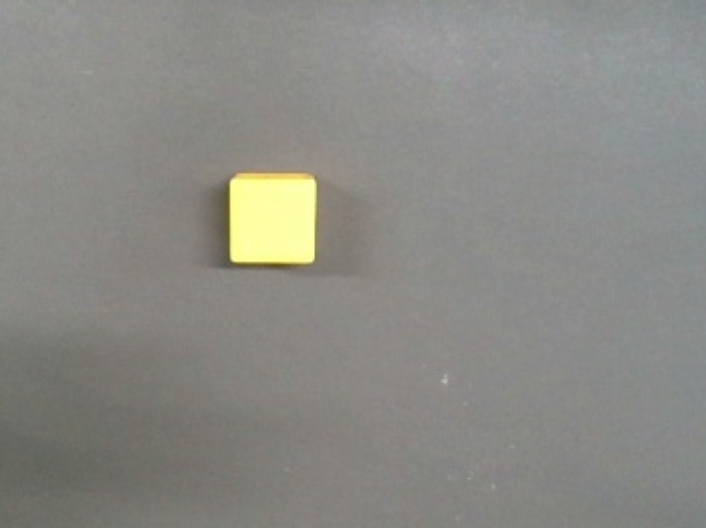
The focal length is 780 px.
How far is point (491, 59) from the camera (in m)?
0.482
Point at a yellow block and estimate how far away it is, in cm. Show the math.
Location: (271, 204)
Edges: (273, 174), (273, 262)
Size in the image = 262 - 174 = 88 px
True size ≈ 5.2 cm
Depth = focal length · true size / size in the image = 780 · 5.2 / 88 = 46.1 cm
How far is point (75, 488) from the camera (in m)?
0.569
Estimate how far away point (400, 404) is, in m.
0.541
